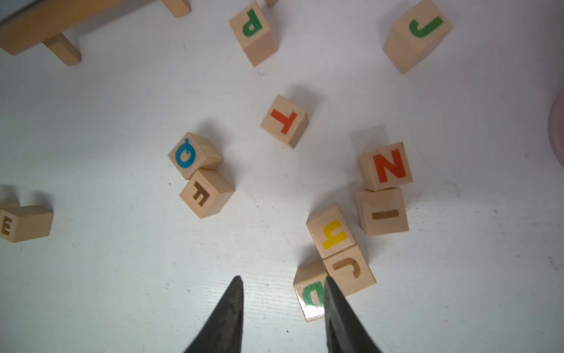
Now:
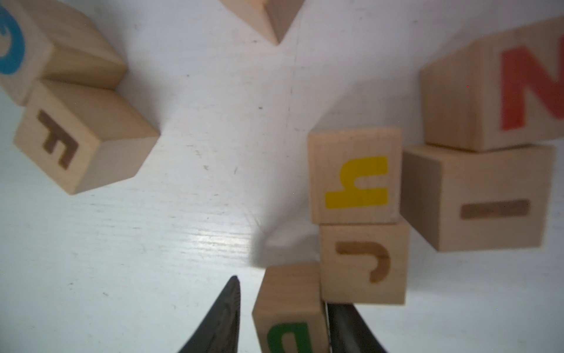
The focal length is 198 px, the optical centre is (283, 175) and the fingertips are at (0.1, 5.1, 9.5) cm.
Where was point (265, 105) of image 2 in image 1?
[287, 174]
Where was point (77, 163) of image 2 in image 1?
[207, 203]
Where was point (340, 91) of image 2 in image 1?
[323, 167]
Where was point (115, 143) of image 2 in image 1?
[222, 194]
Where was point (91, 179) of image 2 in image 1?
[209, 211]
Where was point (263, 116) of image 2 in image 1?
[287, 179]
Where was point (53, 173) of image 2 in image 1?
[195, 208]
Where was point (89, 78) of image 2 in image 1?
[209, 166]
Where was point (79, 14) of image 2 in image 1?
[206, 139]
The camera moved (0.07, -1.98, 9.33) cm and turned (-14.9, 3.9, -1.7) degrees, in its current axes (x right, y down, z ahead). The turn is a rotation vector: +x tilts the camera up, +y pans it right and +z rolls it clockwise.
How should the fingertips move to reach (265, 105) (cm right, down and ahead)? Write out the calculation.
Match in image 1: (287, 174)
Lens distortion: small, but non-square pixels can throw off triangulation
Depth by eye ≈ 9.2 cm
Right of the camera ≈ -0.9 cm
Down from the camera ≈ -3.0 cm
From the fingertips = (right, down, depth) - fingertips = (-0.9, -3.0, 9.2) - (0.1, 5.1, 9.5) = (-1.0, -8.1, -0.3) cm
Between the fingers? no
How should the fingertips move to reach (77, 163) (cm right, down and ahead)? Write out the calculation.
Match in image 1: (207, 203)
Lens distortion: small
Corrected for the turn = (207, 203) rotated by (14.9, -3.9, 1.7) degrees = (191, 149)
Parallax in x = 191 - 77 = 114 px
Pixels from centre = 191 - 283 = -92 px
Depth = (focal length × move right - pixels from centre × move ahead) / parallax = (198 × 0.07 - (-92) × 9.33) / 114 = (13.86 - (-858.36)) / 114 = 872.22 / 114 = 7.7 cm
Right of the camera = (x - centre x) × depth / focal length = (77 - 283) × 7.7 / 198 = -8.0 cm
Down from the camera = (y - centre y) × depth / focal length = (163 - 175) × 7.7 / 198 = -0.5 cm
From the fingertips = (right, down, depth) - fingertips = (-8.0, -0.5, 7.7) - (0.1, 5.1, 9.5) = (-8.1, -5.6, -1.8) cm
Between the fingers? no
